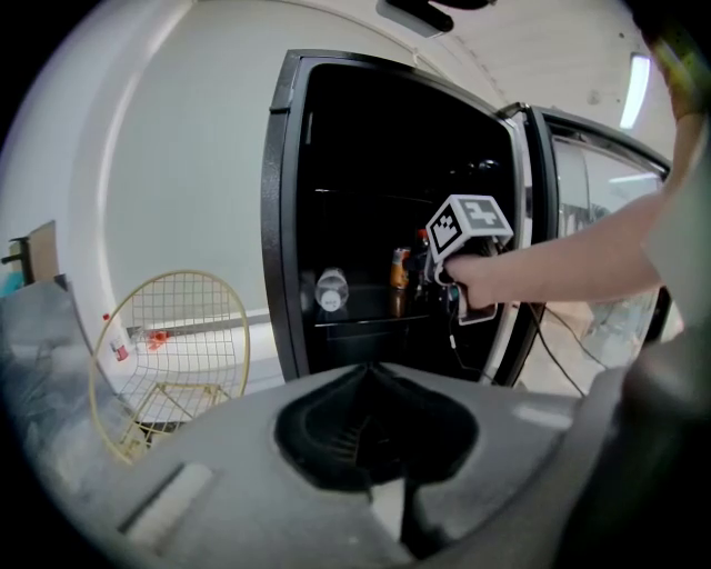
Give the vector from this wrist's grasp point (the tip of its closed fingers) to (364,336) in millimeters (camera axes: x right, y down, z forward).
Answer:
(-5, 116, 386)

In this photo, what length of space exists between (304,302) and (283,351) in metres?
0.064

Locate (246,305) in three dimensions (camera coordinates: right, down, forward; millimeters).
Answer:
(-516, 107, 644)

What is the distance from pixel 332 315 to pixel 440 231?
217 mm

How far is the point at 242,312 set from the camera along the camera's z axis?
0.390 metres

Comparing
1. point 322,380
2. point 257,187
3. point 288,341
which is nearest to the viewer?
point 322,380

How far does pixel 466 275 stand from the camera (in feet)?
0.634

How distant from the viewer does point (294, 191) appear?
0.478ft

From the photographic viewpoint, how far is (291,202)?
0.146 meters

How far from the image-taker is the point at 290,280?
163 mm

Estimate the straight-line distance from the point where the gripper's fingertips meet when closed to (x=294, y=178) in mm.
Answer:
174

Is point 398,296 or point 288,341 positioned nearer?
point 288,341

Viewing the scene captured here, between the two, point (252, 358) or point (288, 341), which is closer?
point (288, 341)

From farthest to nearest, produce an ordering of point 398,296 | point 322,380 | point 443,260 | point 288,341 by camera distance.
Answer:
point 398,296, point 443,260, point 288,341, point 322,380

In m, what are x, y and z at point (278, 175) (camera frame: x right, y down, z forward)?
(-0.082, -0.101, 0.134)

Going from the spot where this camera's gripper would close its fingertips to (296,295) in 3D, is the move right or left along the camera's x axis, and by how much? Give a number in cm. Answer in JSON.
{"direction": "left", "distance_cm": 7.9}

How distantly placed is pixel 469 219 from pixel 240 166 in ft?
2.701

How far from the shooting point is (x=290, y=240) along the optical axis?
154mm

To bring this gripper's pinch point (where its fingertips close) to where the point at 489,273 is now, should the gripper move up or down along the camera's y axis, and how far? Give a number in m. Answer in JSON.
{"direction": "up", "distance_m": 0.061}

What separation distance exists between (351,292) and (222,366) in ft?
1.811

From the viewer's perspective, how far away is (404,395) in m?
0.073

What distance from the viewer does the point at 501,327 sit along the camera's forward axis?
0.242 meters

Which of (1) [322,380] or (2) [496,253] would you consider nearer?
(1) [322,380]

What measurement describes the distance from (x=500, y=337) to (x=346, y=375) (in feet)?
1.001

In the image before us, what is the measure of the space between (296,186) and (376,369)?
172 mm

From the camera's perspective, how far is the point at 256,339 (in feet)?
1.983

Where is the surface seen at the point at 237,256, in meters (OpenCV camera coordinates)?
(-0.527, -0.102, 0.598)
